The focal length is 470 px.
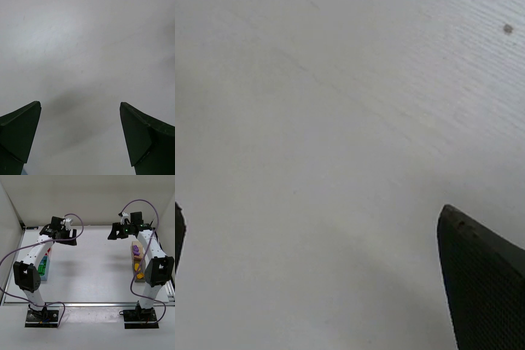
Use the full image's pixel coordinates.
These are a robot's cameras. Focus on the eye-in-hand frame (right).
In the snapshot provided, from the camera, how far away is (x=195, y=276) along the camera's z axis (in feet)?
1.387

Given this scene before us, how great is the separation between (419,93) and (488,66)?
0.050 metres

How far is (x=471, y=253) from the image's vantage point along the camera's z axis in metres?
0.117

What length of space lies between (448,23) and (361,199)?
0.141 metres

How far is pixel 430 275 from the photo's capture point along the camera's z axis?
0.344 metres

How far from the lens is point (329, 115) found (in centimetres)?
36.7

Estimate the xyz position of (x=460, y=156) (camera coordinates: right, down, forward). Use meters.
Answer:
(0.076, -0.013, 0.332)

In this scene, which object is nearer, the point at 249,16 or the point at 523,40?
the point at 523,40

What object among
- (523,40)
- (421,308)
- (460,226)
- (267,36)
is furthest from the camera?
(267,36)

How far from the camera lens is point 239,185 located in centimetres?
40.0

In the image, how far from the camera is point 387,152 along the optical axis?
0.351 meters

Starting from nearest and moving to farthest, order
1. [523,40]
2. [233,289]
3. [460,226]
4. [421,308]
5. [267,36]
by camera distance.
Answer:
[460,226], [523,40], [421,308], [267,36], [233,289]

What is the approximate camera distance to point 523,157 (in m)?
0.317

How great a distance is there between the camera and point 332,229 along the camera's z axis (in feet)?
1.215

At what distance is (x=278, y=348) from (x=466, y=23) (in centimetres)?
29.3

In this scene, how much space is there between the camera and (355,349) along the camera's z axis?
1.207 ft

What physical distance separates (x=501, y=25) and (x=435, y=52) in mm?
47

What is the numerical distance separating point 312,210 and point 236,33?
0.536 ft

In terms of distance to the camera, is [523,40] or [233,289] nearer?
[523,40]

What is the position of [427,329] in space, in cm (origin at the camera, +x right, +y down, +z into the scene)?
(5.6, 11.1, 34.6)

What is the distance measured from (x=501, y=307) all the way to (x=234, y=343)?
1.179 ft

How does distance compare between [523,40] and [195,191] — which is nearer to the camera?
[523,40]

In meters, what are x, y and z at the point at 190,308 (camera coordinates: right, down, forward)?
(-0.146, 0.122, 0.427)
